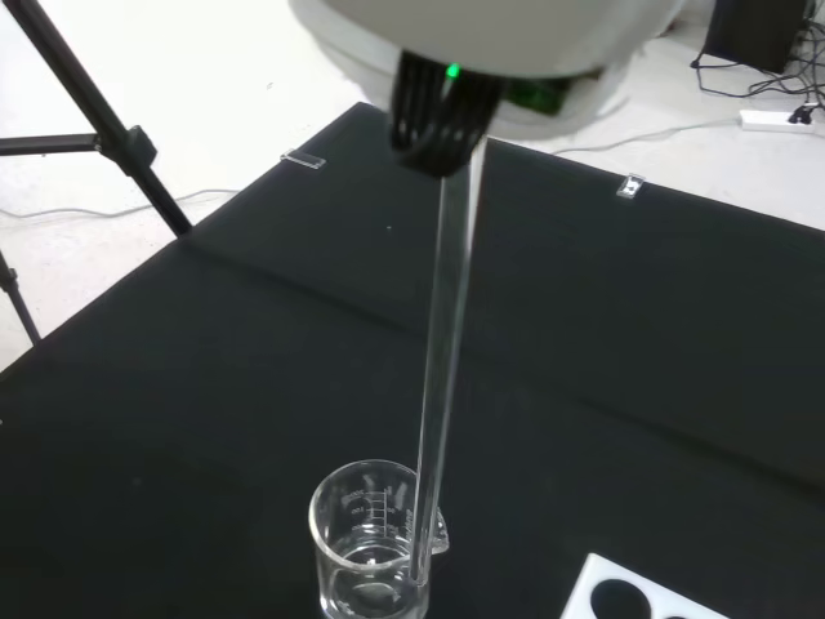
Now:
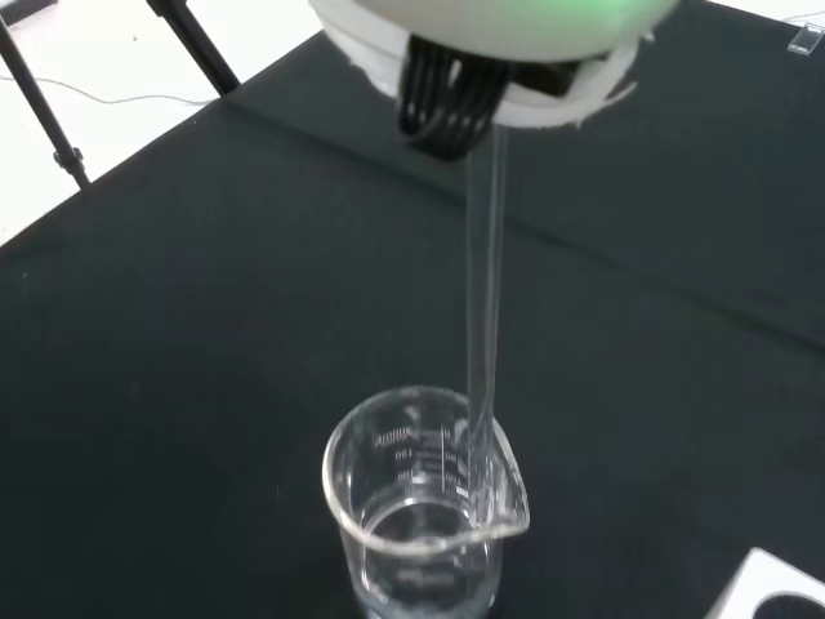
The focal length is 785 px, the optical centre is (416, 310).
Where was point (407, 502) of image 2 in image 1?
[360, 547]
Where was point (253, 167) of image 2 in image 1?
[213, 296]
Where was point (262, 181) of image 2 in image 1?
[222, 307]
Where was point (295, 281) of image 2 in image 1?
[257, 388]
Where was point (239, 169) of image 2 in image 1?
[202, 298]
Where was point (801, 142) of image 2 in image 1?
[629, 271]
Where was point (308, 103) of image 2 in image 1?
[254, 243]
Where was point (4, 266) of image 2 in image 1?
[13, 384]
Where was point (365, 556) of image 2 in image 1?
[334, 579]
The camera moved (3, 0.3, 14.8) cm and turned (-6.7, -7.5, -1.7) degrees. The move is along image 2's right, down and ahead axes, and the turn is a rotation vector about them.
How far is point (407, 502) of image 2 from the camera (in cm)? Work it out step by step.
Match in image 1: (360, 547)
Lens distortion: small
Corrected for the turn = (360, 547) rotated by (6.7, 7.5, 1.7) degrees = (458, 449)
Disparity in y = 449 - 502 = -53 px
Pixels from centre = 449 - 310 = 139 px
Depth = (focal length * move down - pixels from centre * move ahead) / disparity = (785 * 0.3 - 139 * 14.8) / (-53) = (235.5 - 2057.2) / (-53) = -1821.7 / (-53) = 34.4 cm
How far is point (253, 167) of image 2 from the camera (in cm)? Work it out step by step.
Match in image 1: (213, 296)
Lens distortion: small
Corrected for the turn = (213, 296) rotated by (6.7, 7.5, 1.7) degrees = (320, 200)
Disparity in x = 320 - 253 = 67 px
Pixels from centre = 320 - 416 = -96 px
Depth = (focal length * move right - pixels from centre * move ahead) / disparity = (785 * 3 - (-96) * 14.8) / 67 = (2355 - (-1420.8)) / 67 = 3775.8 / 67 = 56.4 cm
